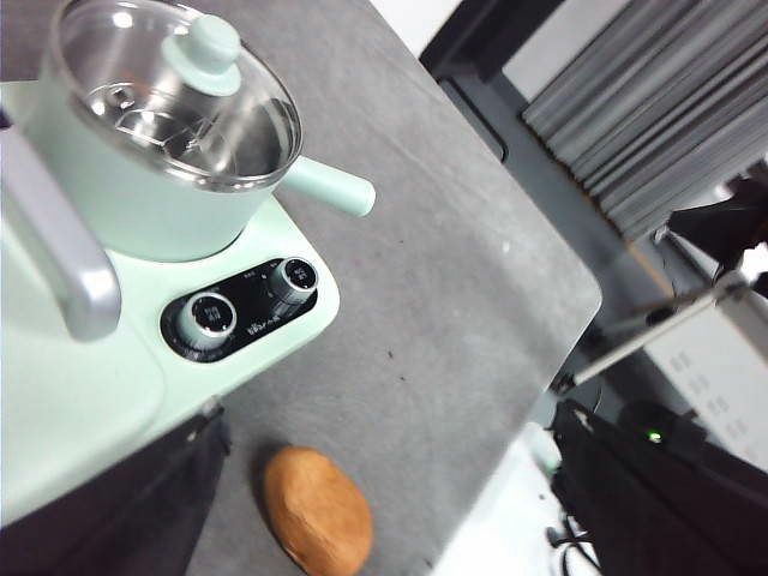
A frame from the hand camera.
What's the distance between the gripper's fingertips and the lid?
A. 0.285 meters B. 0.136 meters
A.
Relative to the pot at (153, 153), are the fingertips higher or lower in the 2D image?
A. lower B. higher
A.
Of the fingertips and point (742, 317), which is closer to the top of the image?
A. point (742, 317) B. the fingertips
A.
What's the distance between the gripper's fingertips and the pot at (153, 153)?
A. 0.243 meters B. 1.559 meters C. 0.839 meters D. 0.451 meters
A.
